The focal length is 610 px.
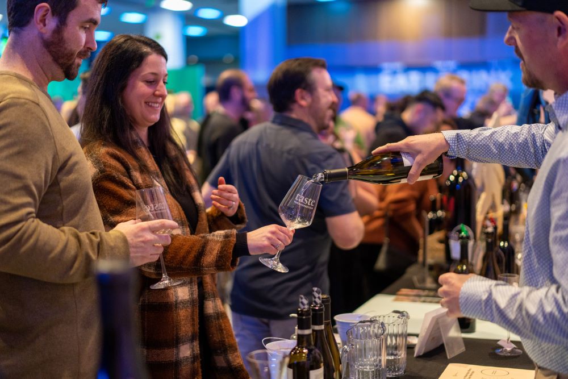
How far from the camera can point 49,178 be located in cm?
139

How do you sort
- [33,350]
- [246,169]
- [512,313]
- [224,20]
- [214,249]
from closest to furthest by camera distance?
[512,313] → [33,350] → [214,249] → [246,169] → [224,20]

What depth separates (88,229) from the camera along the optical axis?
4.93 ft

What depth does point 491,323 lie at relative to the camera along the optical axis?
7.44 feet

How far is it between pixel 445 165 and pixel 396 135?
0.92 m

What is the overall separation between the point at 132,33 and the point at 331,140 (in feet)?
9.82

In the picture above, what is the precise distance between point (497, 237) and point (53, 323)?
1.84m

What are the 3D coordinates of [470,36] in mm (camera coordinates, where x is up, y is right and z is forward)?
(2984, 3630, 11914)

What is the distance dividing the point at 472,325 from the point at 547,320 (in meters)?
1.14

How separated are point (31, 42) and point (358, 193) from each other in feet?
8.06

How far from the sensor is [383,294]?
110 inches

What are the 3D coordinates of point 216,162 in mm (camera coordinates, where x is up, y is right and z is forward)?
(259, -640, 5824)

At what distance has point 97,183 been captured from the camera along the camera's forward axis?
69.4 inches

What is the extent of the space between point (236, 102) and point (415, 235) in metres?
2.71

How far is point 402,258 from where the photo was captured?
3.89m

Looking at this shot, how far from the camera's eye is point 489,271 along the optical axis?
2.40 meters

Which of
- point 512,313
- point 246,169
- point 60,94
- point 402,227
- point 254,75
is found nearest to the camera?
point 512,313

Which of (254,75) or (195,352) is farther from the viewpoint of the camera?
(254,75)

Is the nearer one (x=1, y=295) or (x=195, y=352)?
(x=1, y=295)

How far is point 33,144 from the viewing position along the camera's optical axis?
136 centimetres

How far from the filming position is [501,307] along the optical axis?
3.68 ft

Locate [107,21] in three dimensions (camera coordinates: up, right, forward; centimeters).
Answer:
(316, -334, 1155)

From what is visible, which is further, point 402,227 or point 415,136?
point 402,227
